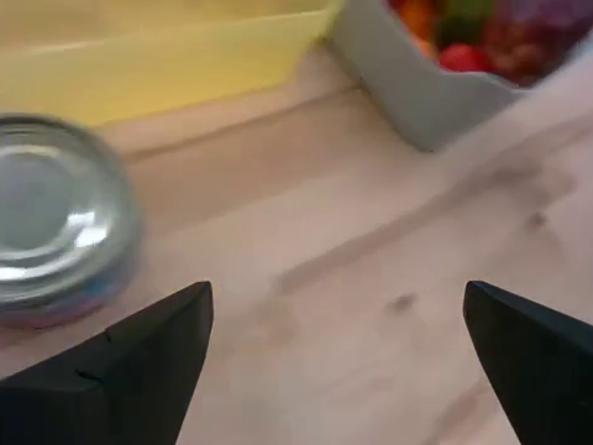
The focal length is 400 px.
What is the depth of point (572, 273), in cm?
30.1
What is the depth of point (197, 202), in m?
0.221
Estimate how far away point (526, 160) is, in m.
0.330
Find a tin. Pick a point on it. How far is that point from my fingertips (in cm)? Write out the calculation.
Where the fingertips would meet: at (342, 296), depth ≈ 11.0 cm
Tin: at (20, 221), depth ≈ 14.7 cm
Forward = object depth − fingertip depth = 14.7 − 11.0 = 3.7 cm
Right of the fingertips ≈ -11.6 cm
Down from the fingertips ≈ -2.1 cm
Distance = √(forward² + right² + down²) = √(3.7² + (-11.6)² + (-2.1)²) = 12.4 cm
